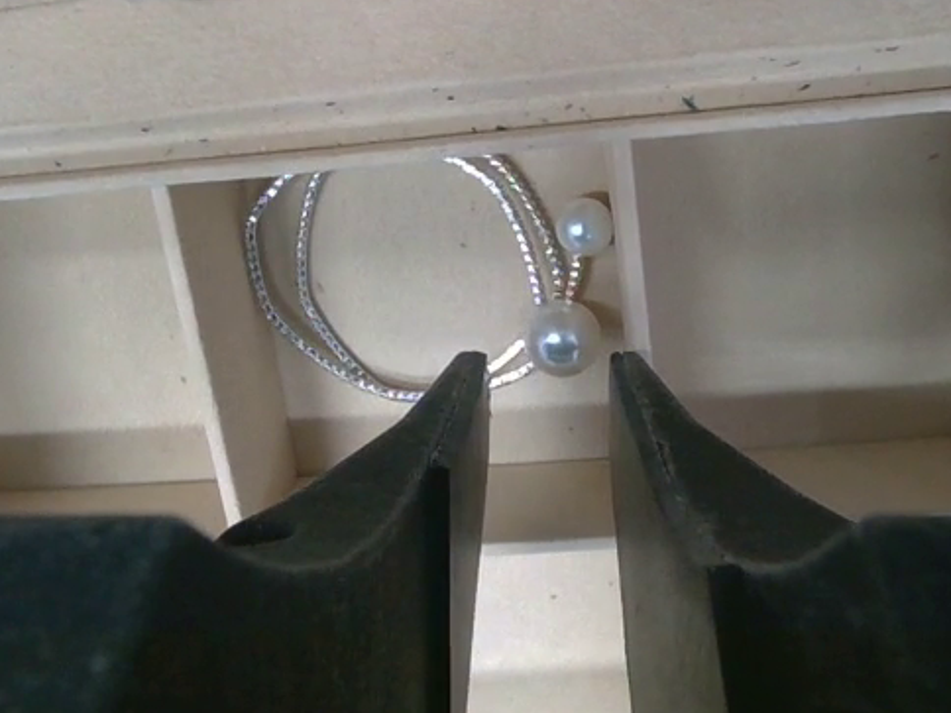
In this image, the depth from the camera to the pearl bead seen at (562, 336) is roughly 7.0 inches.
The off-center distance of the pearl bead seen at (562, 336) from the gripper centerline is 0.1 inches to the right.
